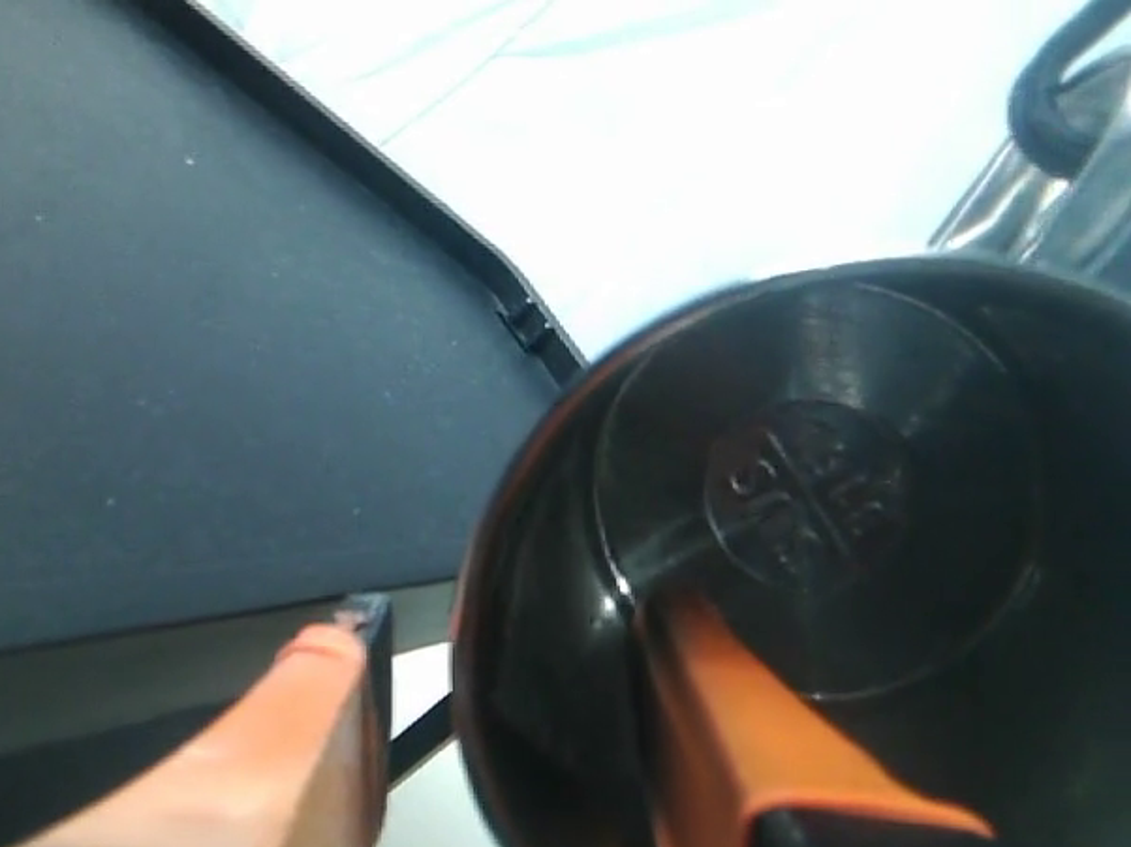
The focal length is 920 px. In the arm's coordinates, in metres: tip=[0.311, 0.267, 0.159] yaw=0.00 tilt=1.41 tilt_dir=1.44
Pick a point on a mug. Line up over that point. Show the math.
Mug: pixel (812, 489)
Where the gripper would land: (522, 661)
Gap right in the picture ≈ 0.021 m
Gap up in the picture ≈ 0.019 m
Picture right, in the arm's axes = (cos(yaw), sin(yaw)) = (cos(0.00), sin(0.00)) = (1.000, 0.000)
Picture up, in the arm's axes = (-sin(yaw), cos(yaw)) = (0.000, 1.000)
Move = gap right · picture right + gap up · picture up = 0.021 · (1.000, 0.000) + 0.019 · (0.000, 1.000) = (0.021, 0.019) m
New position = tip + move = (0.311, 0.267) + (0.021, 0.019) = (0.332, 0.286) m
Length of the move = √(0.021² + 0.019²) = 0.028 m
Lined up before the move (within 0.02 m)? 0.028 ≥ 0.02, so no
